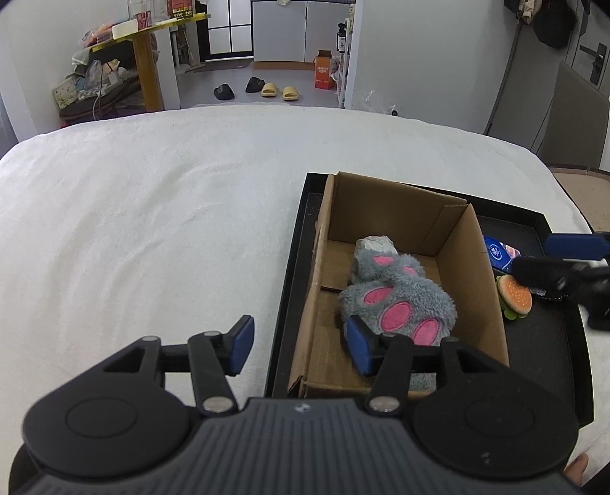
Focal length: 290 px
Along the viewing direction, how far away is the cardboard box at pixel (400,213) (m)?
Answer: 0.289 m
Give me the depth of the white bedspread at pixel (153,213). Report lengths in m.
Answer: 0.378 m
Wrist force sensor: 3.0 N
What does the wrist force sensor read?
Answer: The wrist force sensor reads 3.0 N.
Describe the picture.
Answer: A black gripper with blue tips faces an open cardboard box holding a grey and pink plush toy, set on a black tray on a surface covered with white cloth.
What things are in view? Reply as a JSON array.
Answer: ["robot gripper", "open cardboard box", "grey and pink plush toy", "black tray", "toy burger", "blue packet", "white cloth", "slippers", "chair", "orange-red box"]
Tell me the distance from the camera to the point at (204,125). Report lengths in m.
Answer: 0.552 m
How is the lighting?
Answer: Bright and even
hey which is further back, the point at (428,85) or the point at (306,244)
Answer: the point at (428,85)
